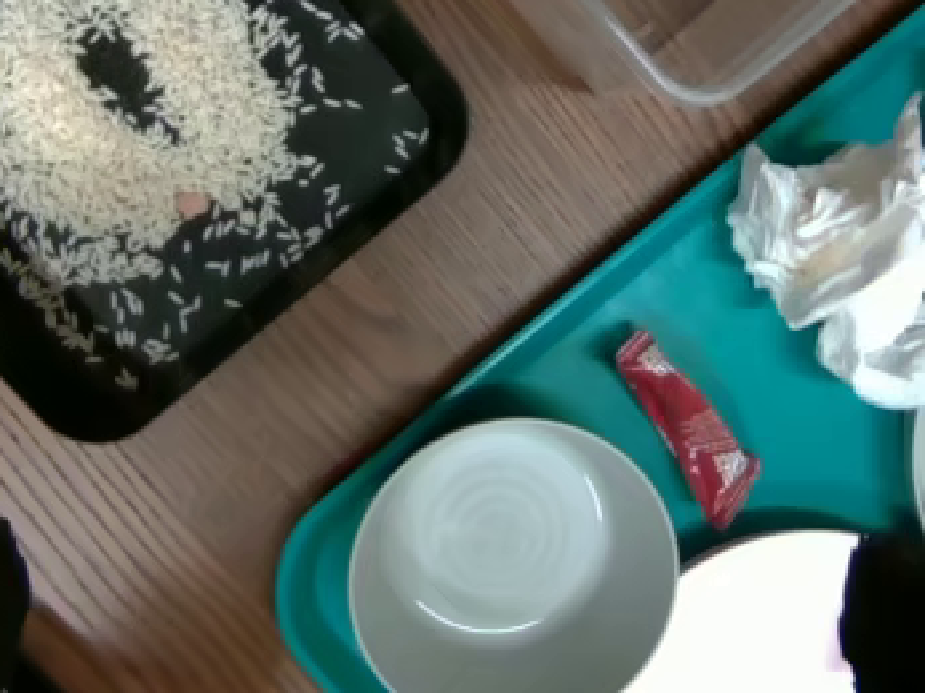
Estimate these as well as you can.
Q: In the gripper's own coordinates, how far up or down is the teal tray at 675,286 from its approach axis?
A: The TCP, moving up or down in the end effector's frame to center on the teal tray at 675,286, needs to go 9.4 cm down.
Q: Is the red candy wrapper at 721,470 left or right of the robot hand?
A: For the red candy wrapper at 721,470, it's right.
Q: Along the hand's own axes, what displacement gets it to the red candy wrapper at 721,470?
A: The gripper should go 11.4 cm to the right, 15.7 cm down and 20.4 cm forward.
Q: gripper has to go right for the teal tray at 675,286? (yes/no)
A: Yes.
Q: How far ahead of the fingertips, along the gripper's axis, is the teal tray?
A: The teal tray is 24.3 cm ahead.
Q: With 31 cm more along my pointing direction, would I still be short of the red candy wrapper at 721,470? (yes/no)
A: No.
